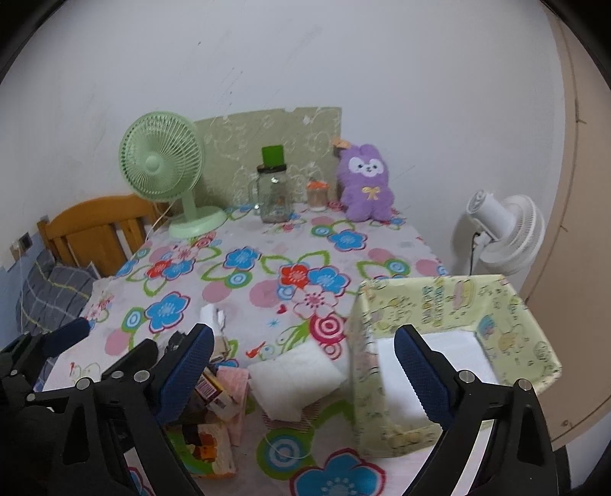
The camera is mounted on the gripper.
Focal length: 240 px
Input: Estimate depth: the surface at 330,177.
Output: 645 millimetres
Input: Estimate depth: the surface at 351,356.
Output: 261 millimetres
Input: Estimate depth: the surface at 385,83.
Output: 481 millimetres
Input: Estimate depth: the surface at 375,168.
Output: 539 millimetres
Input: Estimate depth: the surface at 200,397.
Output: 164 millimetres
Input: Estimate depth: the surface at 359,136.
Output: 575 millimetres
